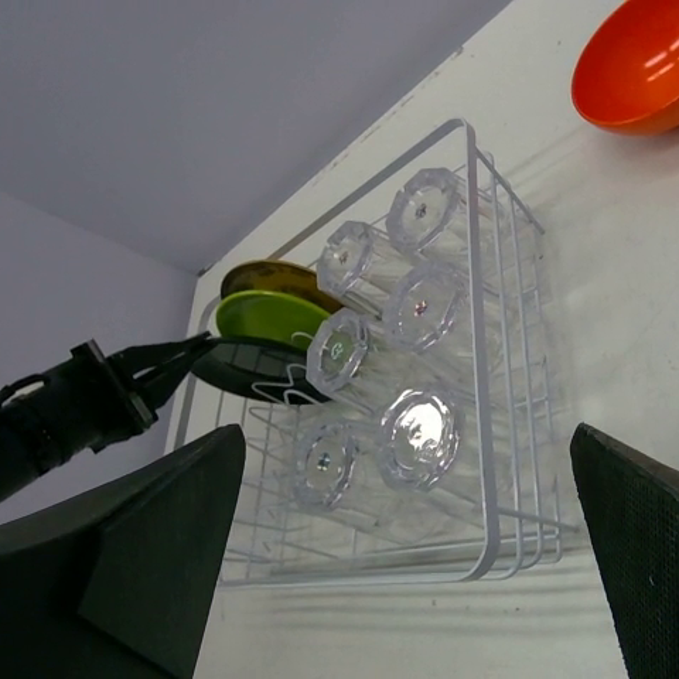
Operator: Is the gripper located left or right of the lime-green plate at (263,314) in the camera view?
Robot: right
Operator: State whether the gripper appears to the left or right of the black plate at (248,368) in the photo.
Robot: right
